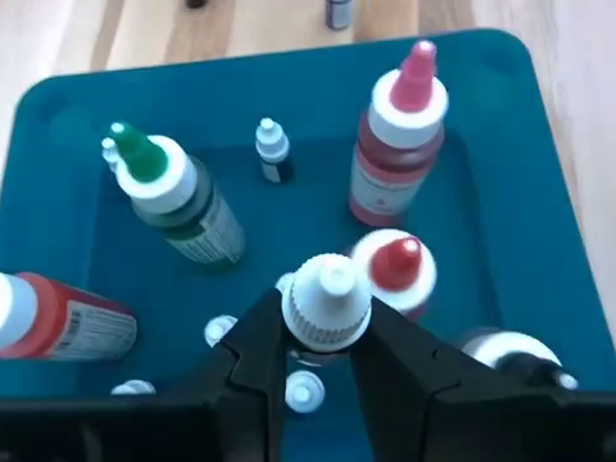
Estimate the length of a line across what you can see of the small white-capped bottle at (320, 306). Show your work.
Actual span ≈ 1.9 cm
Edge pixels: (286, 324), (368, 282)
Apparent span = sqrt((368 - 286)^2 + (324 - 282)^2) = 92 px
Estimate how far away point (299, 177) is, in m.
0.254
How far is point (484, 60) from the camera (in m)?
0.206
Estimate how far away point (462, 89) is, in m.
0.225
